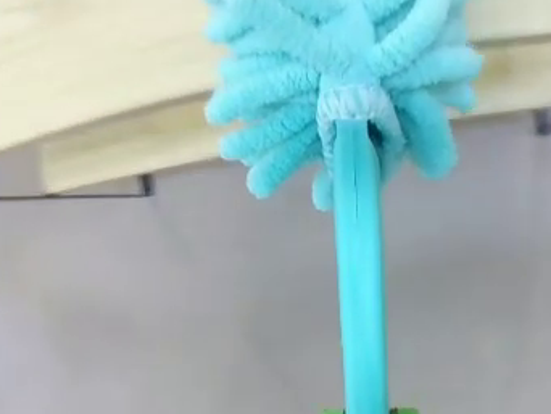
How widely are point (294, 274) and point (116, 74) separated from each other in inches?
14.44

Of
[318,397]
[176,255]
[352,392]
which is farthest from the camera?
[176,255]

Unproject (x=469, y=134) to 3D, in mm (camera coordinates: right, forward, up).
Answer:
(174, 503, 68)

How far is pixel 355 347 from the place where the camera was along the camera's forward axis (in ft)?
0.387

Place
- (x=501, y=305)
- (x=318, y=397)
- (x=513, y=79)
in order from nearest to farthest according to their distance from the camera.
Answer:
(x=513, y=79) → (x=501, y=305) → (x=318, y=397)

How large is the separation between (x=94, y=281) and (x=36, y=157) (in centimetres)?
16.5

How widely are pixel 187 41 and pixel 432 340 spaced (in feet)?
1.319

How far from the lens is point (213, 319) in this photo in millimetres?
588

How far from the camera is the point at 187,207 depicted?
59.2 centimetres

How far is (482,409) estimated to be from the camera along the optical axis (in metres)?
0.504

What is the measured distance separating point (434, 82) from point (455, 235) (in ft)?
1.324

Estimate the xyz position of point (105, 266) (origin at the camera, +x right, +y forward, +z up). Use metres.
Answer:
(-0.190, 0.627, -0.063)

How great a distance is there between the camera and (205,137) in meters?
0.406

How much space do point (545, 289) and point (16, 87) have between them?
1.488 feet

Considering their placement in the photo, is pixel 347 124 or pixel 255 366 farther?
pixel 255 366

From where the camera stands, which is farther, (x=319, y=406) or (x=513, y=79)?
(x=319, y=406)

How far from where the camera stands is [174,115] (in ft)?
1.357

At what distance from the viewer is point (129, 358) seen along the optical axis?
2.045ft

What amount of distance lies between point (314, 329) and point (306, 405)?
81 mm

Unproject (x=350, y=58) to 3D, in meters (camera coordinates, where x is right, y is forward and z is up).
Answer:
(0.016, 0.123, 0.033)

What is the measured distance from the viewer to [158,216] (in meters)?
0.603

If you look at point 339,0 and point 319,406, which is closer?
point 339,0

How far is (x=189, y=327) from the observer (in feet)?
1.961
